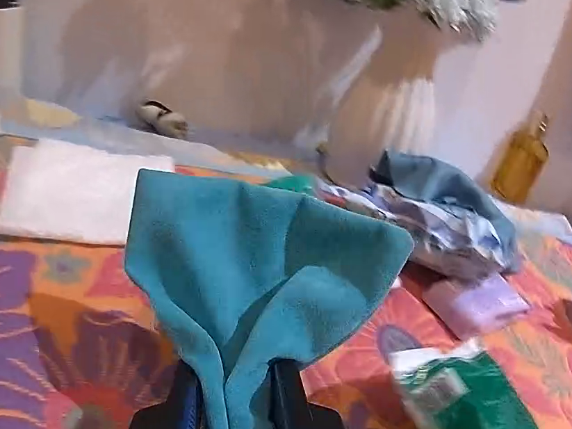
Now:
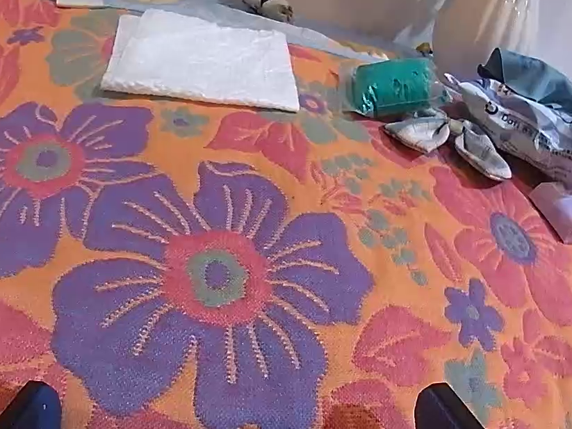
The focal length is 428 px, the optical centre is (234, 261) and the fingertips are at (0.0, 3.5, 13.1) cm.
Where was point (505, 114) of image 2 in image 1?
[394, 220]
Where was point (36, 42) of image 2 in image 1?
out of view
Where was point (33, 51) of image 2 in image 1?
out of view
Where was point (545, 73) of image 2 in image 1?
[436, 169]
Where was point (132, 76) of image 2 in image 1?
[19, 219]
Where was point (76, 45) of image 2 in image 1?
out of view
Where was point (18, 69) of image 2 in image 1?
out of view
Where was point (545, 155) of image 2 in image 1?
[437, 256]
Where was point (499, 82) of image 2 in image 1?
[388, 186]
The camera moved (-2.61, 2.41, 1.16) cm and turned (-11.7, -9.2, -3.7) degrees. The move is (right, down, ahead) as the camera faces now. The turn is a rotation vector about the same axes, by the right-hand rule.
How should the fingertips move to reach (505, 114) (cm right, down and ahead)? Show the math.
In image 1: (394, 220)
Lens distortion: too large to triangulate
Depth: about 21.9 cm
Right of the camera: about 17.1 cm
Down from the camera: about -9.3 cm
From the fingertips = (right, down, depth) - fingertips = (17.1, -9.3, 21.9) - (0.0, 3.5, 13.1) = (17.1, -12.8, 8.8) cm
If I closed now, would that point be between the fingertips? no
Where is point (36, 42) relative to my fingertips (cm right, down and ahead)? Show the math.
In image 1: out of view, so can't triangulate
Depth: about 21.9 cm
Right of the camera: about -12.3 cm
Down from the camera: about -13.6 cm
From the fingertips = (right, down, depth) - fingertips = (-12.3, -13.6, 21.9) - (0.0, 3.5, 13.1) = (-12.3, -17.1, 8.8) cm
If I closed now, would that point be between the fingertips? no
